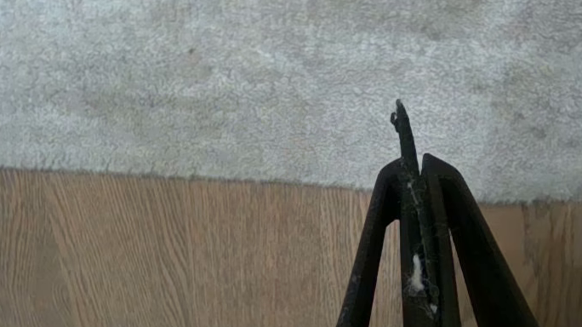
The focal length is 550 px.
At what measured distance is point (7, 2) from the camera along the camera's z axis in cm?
47.2

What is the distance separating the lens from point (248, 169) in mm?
487

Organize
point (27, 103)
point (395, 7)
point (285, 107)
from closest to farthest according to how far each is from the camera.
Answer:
point (395, 7) < point (285, 107) < point (27, 103)

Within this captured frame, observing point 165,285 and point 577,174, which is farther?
point 165,285

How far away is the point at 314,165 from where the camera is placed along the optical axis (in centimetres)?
47.4

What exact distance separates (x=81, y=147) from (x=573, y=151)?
420mm

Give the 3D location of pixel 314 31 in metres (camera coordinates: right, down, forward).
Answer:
(0.020, -0.102, 0.437)

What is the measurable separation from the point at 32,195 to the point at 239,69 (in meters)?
0.24

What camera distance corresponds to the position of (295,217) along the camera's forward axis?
0.51 m

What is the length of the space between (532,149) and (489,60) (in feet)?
0.27

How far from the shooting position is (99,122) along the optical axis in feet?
1.63

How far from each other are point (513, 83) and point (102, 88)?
13.14 inches

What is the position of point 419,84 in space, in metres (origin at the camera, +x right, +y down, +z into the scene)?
(0.103, -0.062, 0.434)

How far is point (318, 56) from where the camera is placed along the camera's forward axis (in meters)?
0.44

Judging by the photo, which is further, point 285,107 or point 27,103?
point 27,103

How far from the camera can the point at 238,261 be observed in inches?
21.02

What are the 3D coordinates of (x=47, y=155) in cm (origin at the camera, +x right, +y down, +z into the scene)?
(-21.1, -0.5, 51.8)

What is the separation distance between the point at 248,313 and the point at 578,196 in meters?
0.34

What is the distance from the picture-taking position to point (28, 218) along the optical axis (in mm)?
559

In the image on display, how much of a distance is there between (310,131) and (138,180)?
16.7 centimetres

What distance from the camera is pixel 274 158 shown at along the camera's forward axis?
0.48m

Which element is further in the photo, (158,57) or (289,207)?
(289,207)

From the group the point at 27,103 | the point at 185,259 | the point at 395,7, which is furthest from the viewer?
the point at 185,259
